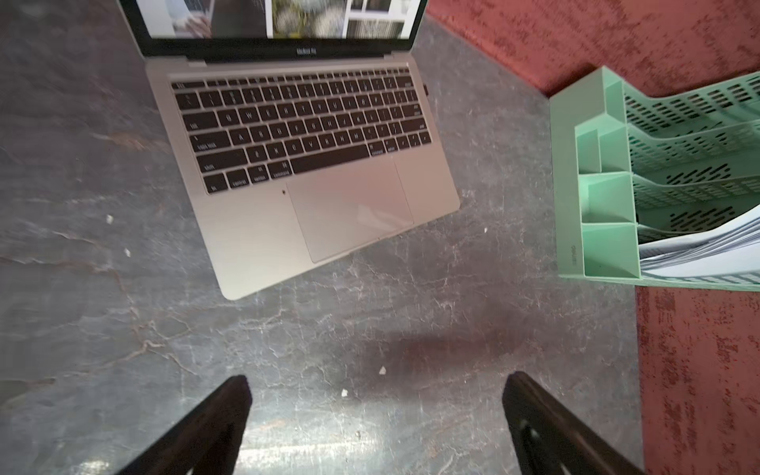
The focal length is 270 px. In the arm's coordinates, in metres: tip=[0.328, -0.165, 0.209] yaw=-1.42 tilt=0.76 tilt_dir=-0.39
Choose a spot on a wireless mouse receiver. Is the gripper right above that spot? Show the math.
Wireless mouse receiver: pixel (420, 92)
Spot straight below the gripper: (291, 319)
Gap right in the image ~ 0.156 m
Gap up in the image ~ 0.278 m
Image right, in the arm's axes = (cos(yaw), sin(yaw)) = (cos(-1.42), sin(-1.42)) = (0.150, -0.989)
Image up, in the arm's axes = (-sin(yaw), cos(yaw)) = (0.989, 0.150)
Move = gap right * image right + gap up * image up = 0.156 * (0.150, -0.989) + 0.278 * (0.989, 0.150) = (0.298, -0.113) m
Goal = tip + move = (0.328, -0.165) + (0.298, -0.113) = (0.626, -0.278) m
Distance to move = sqrt(0.298**2 + (-0.113)**2) = 0.319 m
Lined up (within 0.02 m)? 0.319 >= 0.02, so no
